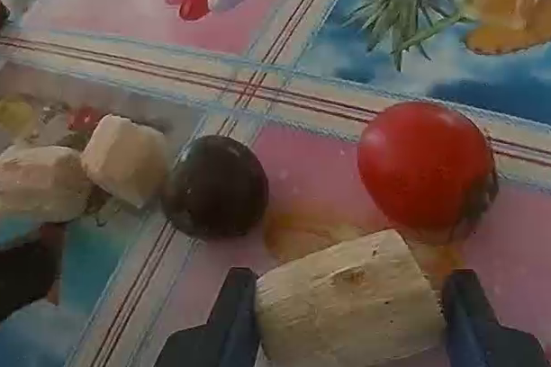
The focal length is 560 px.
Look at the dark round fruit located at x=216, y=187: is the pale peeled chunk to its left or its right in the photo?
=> Right.
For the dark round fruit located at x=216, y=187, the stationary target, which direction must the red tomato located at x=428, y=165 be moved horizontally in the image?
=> Left.
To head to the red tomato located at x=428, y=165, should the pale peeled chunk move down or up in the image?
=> Up.
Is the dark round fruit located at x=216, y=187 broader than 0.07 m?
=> No.
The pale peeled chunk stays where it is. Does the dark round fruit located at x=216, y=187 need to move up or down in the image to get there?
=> Down.
